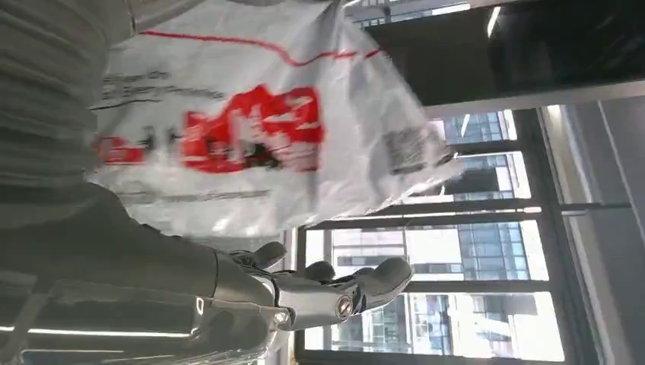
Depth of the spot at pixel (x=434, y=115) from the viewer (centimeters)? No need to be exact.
40
